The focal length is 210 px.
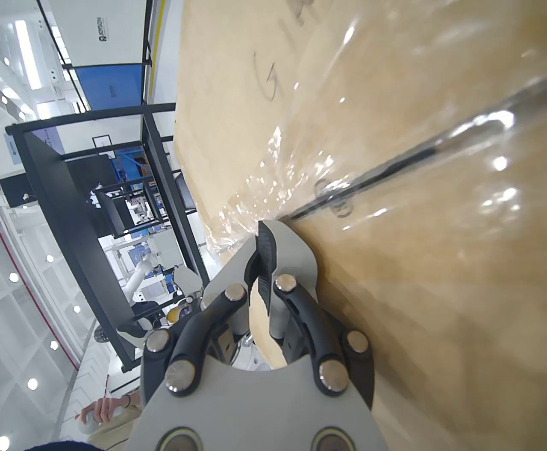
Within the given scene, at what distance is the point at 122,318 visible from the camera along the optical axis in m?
0.747

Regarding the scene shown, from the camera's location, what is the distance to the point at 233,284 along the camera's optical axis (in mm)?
85

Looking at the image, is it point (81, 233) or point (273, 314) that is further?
point (81, 233)

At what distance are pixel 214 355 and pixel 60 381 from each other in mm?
5505

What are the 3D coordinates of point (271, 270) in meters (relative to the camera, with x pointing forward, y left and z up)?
(0.098, -0.002, -0.021)

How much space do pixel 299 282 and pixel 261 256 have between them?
0.089 ft

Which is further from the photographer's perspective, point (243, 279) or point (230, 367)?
point (243, 279)

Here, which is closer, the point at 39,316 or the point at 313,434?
the point at 313,434

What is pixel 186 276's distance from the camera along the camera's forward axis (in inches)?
11.68

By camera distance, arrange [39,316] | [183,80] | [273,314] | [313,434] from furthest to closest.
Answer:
[39,316] > [183,80] > [273,314] > [313,434]

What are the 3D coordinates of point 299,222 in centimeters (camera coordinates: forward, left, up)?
(9.9, -1.5, 0.1)

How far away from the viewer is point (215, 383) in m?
0.055

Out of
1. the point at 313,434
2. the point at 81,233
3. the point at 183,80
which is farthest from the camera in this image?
the point at 81,233

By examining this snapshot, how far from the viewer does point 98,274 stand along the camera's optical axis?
0.676 m

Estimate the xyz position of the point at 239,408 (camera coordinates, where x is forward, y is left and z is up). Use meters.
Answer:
(0.051, 0.007, -0.045)

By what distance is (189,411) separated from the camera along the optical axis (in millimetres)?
50

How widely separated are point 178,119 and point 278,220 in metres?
0.135

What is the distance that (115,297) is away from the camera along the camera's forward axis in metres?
0.752

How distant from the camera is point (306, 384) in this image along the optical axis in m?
0.056

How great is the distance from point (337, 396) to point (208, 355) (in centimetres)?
3.9

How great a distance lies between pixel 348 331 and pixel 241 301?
40mm

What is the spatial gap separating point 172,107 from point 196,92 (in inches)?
22.96

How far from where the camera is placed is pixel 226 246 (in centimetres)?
19.6
